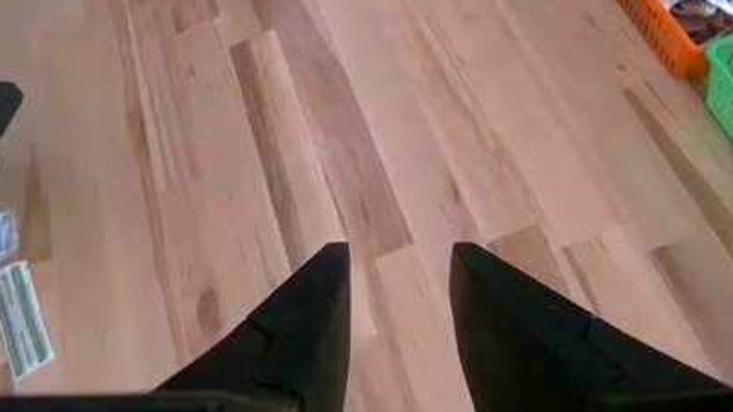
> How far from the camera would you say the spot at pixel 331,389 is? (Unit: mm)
79 millimetres.
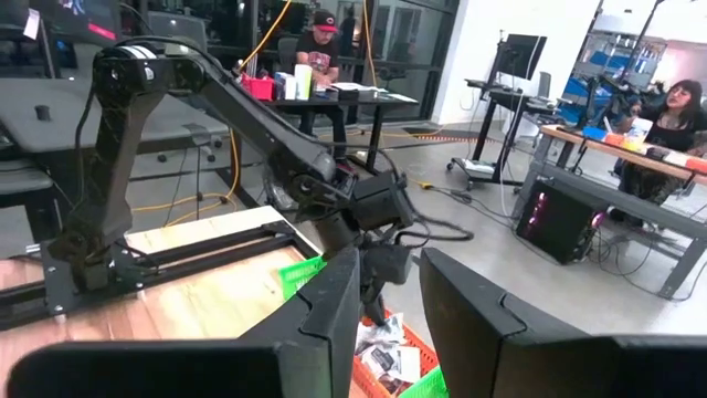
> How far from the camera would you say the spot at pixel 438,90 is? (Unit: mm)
5428 millimetres.
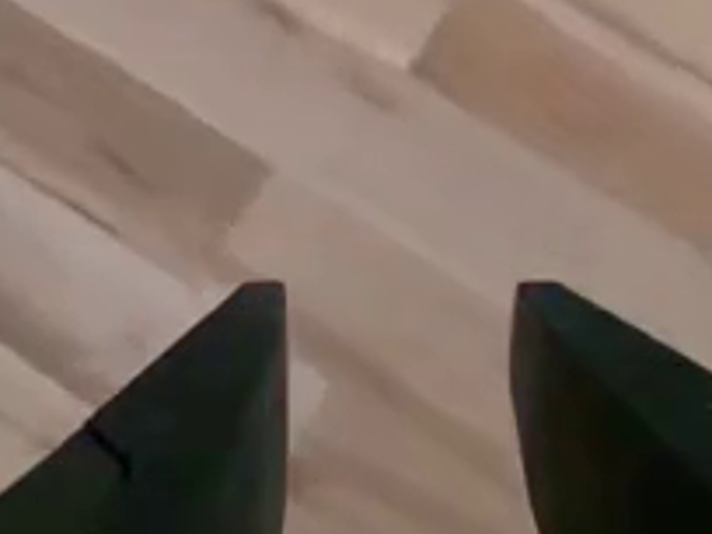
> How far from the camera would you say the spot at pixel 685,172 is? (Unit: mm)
333 millimetres.
